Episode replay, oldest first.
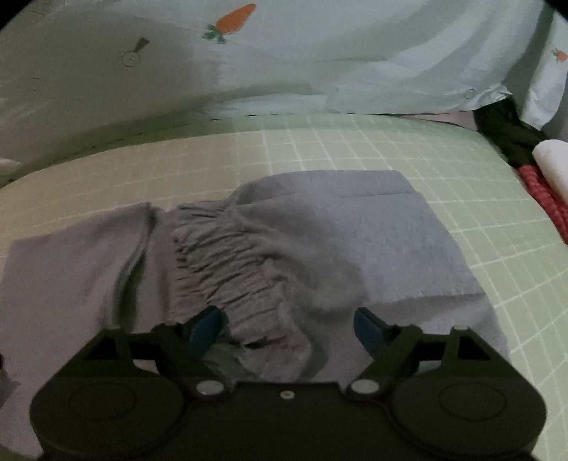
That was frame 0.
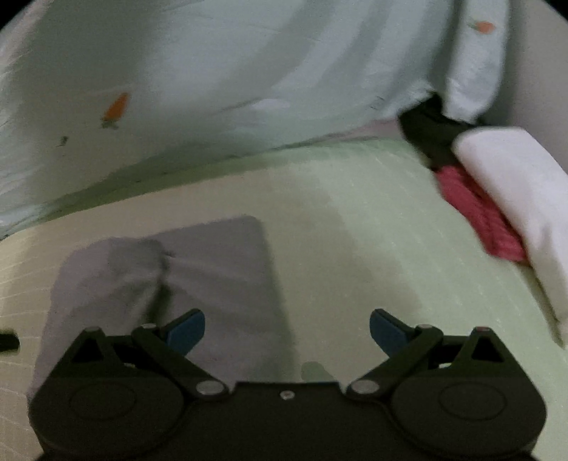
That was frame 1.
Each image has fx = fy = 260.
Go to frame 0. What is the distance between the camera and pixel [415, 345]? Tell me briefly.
From the lens, pixel [415, 345] is about 7.6 centimetres away.
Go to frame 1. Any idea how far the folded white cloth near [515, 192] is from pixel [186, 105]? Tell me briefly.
Measured in 3D, the distance from the folded white cloth near [515, 192] to pixel [186, 105] is 49.5 centimetres.
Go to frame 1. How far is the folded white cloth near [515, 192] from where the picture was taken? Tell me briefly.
Measured from the camera, the folded white cloth near [515, 192] is 25.1 centimetres away.
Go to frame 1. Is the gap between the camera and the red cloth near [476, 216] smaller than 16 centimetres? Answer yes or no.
no
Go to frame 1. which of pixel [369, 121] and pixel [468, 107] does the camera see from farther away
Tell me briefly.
Of pixel [369, 121] and pixel [468, 107], the camera is farther from pixel [369, 121].
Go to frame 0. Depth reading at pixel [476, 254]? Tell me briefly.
The camera sees pixel [476, 254] at a depth of 25.5 centimetres.
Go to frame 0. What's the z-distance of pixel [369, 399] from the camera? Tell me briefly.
From where the picture was taken, pixel [369, 399] is about 5.0 centimetres away.
